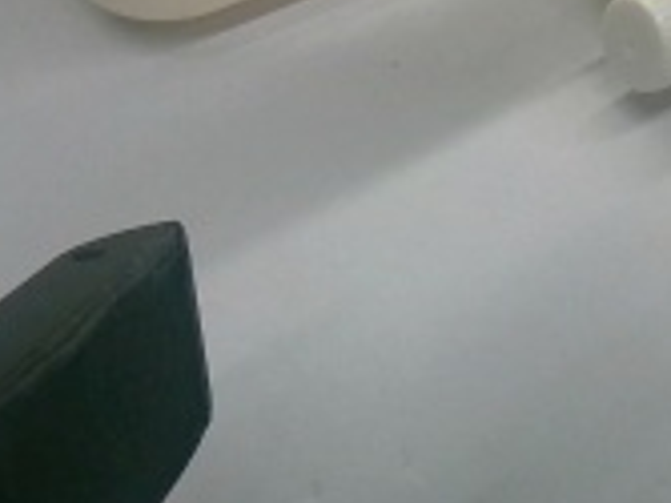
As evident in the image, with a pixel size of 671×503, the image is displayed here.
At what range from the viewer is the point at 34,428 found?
7.1 cm

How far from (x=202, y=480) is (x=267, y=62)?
9.7 centimetres

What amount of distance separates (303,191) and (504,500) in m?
0.073

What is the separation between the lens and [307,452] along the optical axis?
0.441 feet

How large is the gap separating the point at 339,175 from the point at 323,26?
0.047 meters

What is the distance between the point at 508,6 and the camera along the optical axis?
7.82 inches

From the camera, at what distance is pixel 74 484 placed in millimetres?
75

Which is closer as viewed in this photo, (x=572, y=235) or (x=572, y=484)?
(x=572, y=484)

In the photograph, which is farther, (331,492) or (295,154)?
(295,154)

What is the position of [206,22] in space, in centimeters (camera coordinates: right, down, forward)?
(-2.7, -5.1, 20.8)

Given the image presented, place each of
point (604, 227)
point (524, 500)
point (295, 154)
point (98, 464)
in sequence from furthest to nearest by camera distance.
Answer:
point (295, 154), point (604, 227), point (524, 500), point (98, 464)

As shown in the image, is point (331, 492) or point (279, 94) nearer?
point (331, 492)

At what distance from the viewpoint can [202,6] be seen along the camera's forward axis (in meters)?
0.197

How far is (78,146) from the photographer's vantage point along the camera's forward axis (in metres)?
0.187

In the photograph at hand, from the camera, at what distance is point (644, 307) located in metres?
0.140

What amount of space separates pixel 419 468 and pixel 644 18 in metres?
0.091

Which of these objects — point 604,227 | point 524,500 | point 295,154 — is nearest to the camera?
point 524,500

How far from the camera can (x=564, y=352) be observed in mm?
138

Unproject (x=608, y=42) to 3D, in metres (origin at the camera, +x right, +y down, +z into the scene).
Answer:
(0.053, -0.041, 0.166)

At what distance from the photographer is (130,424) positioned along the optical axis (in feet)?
0.276

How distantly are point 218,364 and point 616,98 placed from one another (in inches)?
3.73

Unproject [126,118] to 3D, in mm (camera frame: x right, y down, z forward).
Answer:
(-41, -27, 190)

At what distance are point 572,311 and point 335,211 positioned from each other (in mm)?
49
